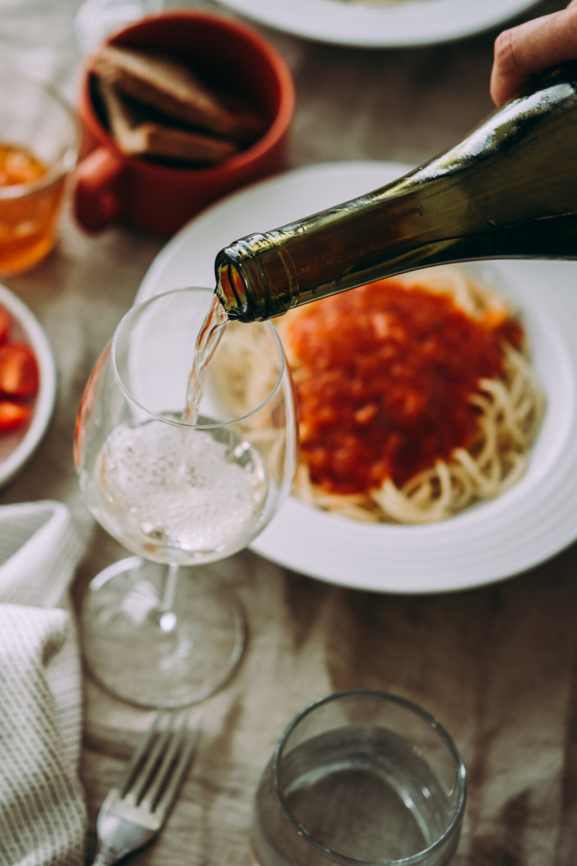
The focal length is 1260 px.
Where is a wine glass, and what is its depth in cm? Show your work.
Position in the image: (178, 493)
Endpoints: (154, 704), (199, 288)
Apparent span = sqrt((199 - 154)^2 + (704 - 288)^2) = 418 px
True span ≈ 16.1 cm
Depth = focal length * true span / apparent span = 1260 * 16.1 / 418 = 48.5 cm
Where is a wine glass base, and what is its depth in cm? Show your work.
Position in the image: (160, 637)
Endpoints: (82, 613), (240, 658)
Apparent span = sqrt((240 - 82)^2 + (658 - 613)^2) = 164 px
True span ≈ 7.2 cm
Depth = focal length * true span / apparent span = 1260 * 7.2 / 164 = 55.3 cm
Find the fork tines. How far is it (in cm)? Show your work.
Position in the image: (160, 764)
Endpoints: (139, 810), (186, 714)
Apparent span = sqrt((186 - 139)^2 + (810 - 714)^2) = 107 px
True span ≈ 4.3 cm
Depth = focal length * true span / apparent span = 1260 * 4.3 / 107 = 50.6 cm
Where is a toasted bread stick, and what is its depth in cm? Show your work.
Position in the image: (171, 90)
Endpoints: (98, 54), (258, 135)
Apparent span = sqrt((258 - 98)^2 + (135 - 54)^2) = 179 px
True span ≈ 8.9 cm
Depth = focal length * true span / apparent span = 1260 * 8.9 / 179 = 62.6 cm
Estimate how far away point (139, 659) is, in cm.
54.7
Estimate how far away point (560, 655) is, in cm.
55.0
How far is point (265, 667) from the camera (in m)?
0.543
